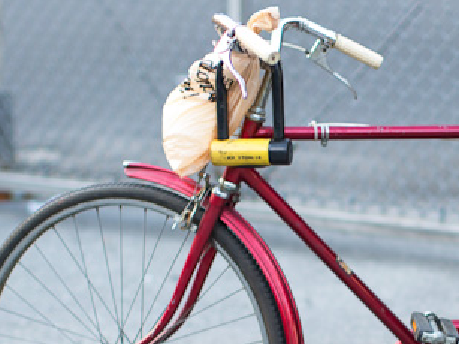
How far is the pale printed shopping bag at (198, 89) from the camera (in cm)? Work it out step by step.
Edge pixels: (279, 14), (168, 162)
Actual size ~ 41.9 cm
Size in the image = sqrt((279 - 168)**2 + (162 - 14)**2) = 185 px
Focal length ~ 1420 px
Distance from the camera = focal length * actual size / size in the image = 1420 * 41.9 / 185 = 321.6 cm
